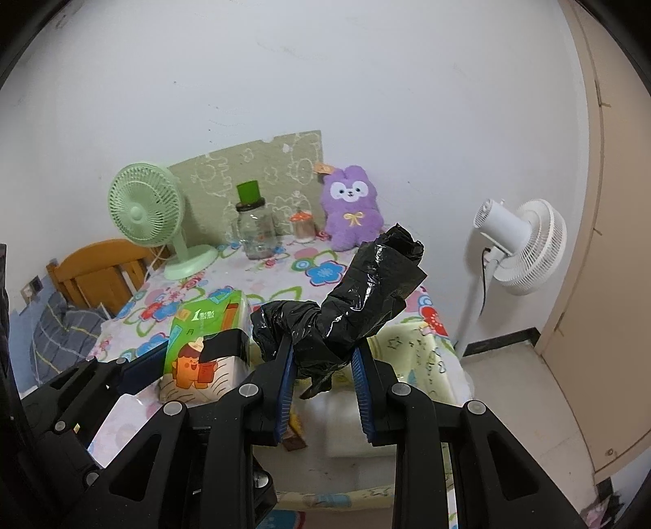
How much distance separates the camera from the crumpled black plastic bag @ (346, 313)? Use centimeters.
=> 10.0 cm
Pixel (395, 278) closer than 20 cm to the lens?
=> yes
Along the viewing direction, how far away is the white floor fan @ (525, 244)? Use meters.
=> 0.492 m
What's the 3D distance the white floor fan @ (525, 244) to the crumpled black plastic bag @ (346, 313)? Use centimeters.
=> 65.6 cm
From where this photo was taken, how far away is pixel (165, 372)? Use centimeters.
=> 11.7 cm
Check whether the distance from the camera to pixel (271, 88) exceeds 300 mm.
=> yes
